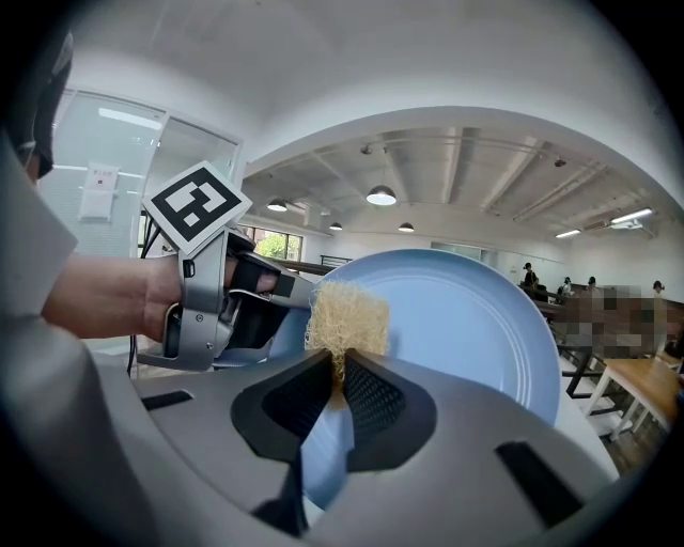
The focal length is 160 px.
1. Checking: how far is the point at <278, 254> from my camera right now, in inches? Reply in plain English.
The point at <278, 254> has a depth from the camera of 254.0 inches.
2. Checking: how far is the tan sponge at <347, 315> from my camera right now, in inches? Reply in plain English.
The tan sponge at <347, 315> has a depth from the camera of 4.3 inches.
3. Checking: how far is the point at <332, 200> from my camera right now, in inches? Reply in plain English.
The point at <332, 200> has a depth from the camera of 235.0 inches.
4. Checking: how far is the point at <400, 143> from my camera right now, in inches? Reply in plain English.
The point at <400, 143> has a depth from the camera of 110.8 inches.
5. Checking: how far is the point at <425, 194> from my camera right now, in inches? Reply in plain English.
The point at <425, 194> has a depth from the camera of 190.9 inches.
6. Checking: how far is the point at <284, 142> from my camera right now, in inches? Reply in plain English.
The point at <284, 142> has a depth from the camera of 52.4 inches.
